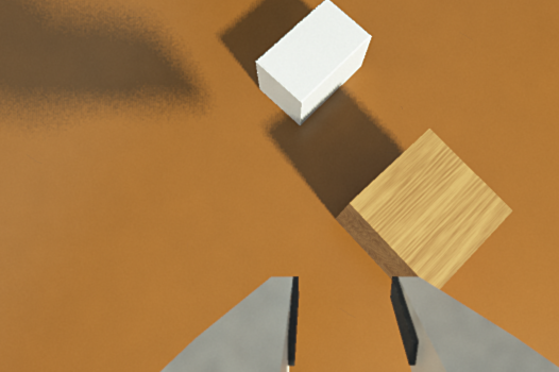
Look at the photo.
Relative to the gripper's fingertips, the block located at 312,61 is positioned 1.0 centimetres to the left, 5.9 centimetres up and 13.6 centimetres forward.
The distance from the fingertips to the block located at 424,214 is 8.2 centimetres.
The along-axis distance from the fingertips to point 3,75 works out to 15.7 centimetres.
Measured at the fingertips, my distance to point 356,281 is 11.9 centimetres.
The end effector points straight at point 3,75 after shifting 20.9 centimetres to the left and 4.8 centimetres up.
